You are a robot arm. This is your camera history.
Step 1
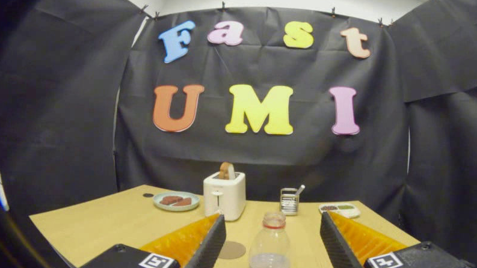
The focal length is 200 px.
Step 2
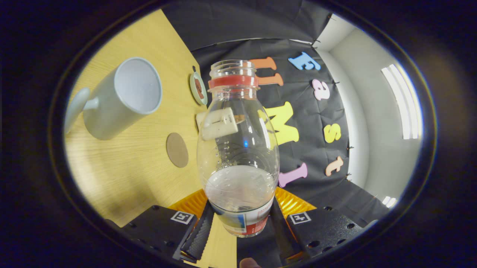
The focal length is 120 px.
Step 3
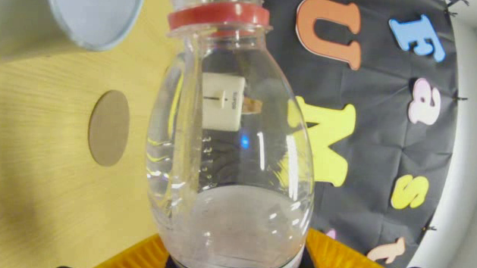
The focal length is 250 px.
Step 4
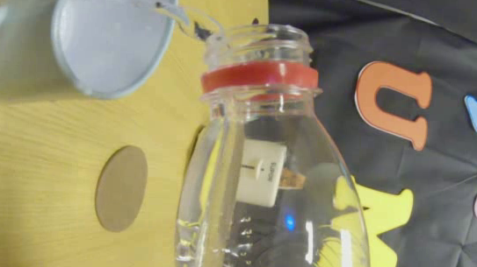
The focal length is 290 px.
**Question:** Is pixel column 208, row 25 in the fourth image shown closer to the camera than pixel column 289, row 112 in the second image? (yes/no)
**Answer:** yes

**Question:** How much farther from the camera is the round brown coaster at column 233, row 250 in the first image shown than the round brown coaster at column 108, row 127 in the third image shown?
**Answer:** 126 mm

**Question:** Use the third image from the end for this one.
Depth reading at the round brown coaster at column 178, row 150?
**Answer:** approx. 296 mm

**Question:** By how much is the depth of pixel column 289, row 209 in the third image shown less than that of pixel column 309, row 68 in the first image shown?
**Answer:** 934 mm

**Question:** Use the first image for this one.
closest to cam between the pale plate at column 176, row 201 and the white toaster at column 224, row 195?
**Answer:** the white toaster

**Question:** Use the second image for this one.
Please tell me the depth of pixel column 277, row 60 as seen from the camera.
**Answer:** approx. 868 mm

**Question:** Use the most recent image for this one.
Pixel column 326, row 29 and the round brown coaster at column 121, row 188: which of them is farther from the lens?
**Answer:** pixel column 326, row 29

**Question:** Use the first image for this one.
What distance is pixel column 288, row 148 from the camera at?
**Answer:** approx. 940 mm

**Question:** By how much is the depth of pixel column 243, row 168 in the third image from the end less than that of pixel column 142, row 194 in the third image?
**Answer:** 318 mm

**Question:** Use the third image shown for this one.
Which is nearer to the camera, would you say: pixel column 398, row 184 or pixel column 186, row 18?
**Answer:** pixel column 186, row 18

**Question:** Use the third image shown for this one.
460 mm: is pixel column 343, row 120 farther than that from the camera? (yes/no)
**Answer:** yes

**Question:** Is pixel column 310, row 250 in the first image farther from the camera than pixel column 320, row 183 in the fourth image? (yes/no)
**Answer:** yes

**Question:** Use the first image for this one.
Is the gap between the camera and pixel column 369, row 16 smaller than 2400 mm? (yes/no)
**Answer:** yes

